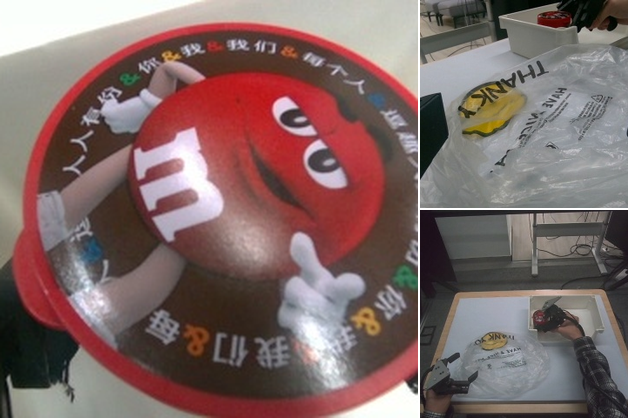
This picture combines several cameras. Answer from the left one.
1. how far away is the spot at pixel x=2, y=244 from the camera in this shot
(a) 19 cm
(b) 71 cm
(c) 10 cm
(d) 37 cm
(c) 10 cm
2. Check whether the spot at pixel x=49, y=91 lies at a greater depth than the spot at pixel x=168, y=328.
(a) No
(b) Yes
(b) Yes
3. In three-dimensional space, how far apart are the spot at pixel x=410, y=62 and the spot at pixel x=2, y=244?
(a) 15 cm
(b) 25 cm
(a) 15 cm
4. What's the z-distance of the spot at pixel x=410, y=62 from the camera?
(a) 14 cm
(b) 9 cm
(a) 14 cm
